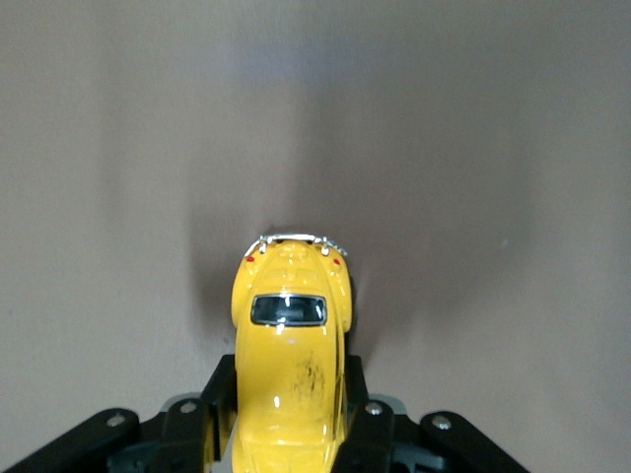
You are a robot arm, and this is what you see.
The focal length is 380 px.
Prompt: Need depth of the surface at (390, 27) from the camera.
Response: 0.148 meters

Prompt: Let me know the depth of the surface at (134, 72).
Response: 0.152 meters

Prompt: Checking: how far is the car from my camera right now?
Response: 0.131 meters

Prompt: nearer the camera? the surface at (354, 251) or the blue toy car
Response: There isn't a blue toy car in this view.

